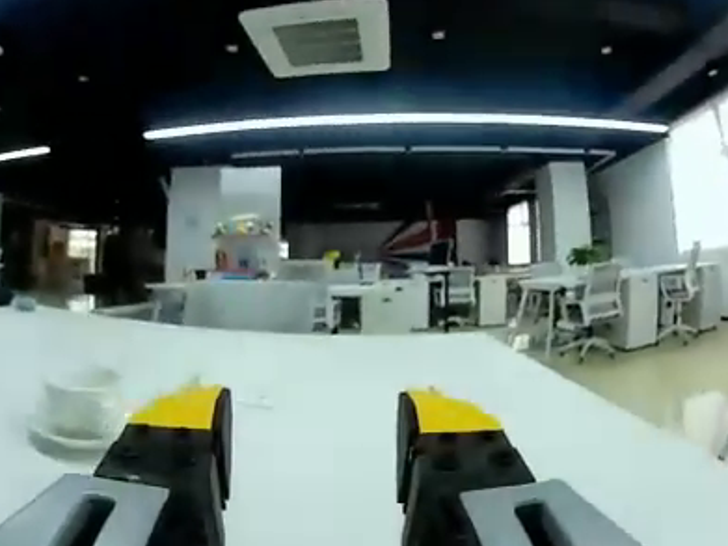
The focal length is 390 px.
Input: I'm wondering how far the surface at (574, 218) is from the surface at (352, 110). Answer in m.
Output: The distance is about 3.77 meters.
Input: Estimate the camera's range to the surface at (352, 110). Answer in m.
Output: 3.81 meters, roughly.
Input: Tell which is farther away: the surface at (565, 17) or the surface at (401, 358).
Output: I'd go with the surface at (565, 17).
Input: What's the distance from my viewpoint to the surface at (615, 191)? Answer in m.
Output: About 5.23 meters.
Input: i need the depth for the surface at (69, 431)
Answer in m.
Output: Estimated at 0.30 meters.
Input: Give me the range from the camera to the surface at (574, 218). Answer in m.
Output: Around 5.34 meters.
